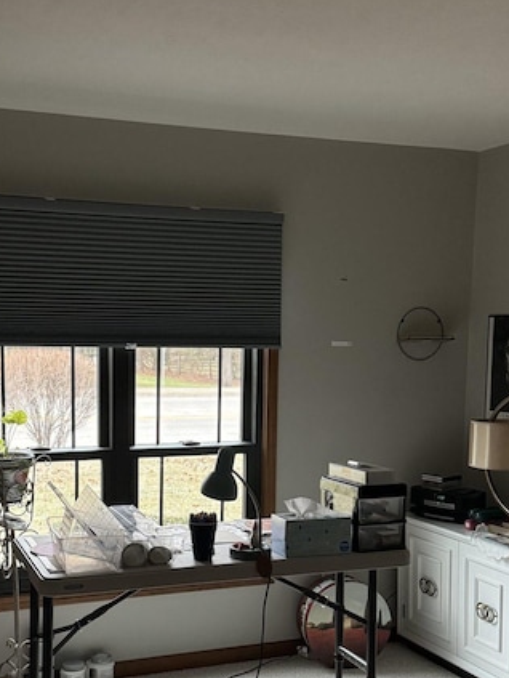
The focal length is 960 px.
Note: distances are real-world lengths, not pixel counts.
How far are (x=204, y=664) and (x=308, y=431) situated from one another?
4.35ft

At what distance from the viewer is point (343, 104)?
4.39 m

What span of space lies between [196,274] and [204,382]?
1.83 ft

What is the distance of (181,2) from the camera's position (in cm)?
299

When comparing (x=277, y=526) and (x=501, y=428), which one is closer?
(x=277, y=526)

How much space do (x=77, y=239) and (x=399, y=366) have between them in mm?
1918

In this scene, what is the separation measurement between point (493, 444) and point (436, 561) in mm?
743

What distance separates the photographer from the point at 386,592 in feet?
17.4

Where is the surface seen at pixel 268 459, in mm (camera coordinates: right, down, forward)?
(70, 627, 4964)

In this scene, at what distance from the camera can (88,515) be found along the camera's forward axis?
335 centimetres

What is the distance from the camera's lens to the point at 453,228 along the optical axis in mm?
5432

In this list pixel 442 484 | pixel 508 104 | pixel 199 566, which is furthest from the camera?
pixel 442 484

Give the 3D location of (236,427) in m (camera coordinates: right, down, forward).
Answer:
(-0.10, 0.46, 5.01)

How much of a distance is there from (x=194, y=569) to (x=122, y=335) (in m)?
1.61

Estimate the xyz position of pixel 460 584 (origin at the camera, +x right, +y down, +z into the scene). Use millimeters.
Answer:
(1029, 1227, 4764)

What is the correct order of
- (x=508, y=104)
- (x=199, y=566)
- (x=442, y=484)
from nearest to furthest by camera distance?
(x=199, y=566) < (x=508, y=104) < (x=442, y=484)

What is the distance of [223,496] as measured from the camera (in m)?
3.23

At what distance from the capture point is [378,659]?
16.4ft

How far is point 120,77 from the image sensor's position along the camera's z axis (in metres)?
3.90

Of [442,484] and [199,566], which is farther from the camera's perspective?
[442,484]

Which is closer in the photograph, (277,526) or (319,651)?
(277,526)

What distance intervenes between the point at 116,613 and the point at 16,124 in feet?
7.73

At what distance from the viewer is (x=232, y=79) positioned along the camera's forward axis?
3.94 meters
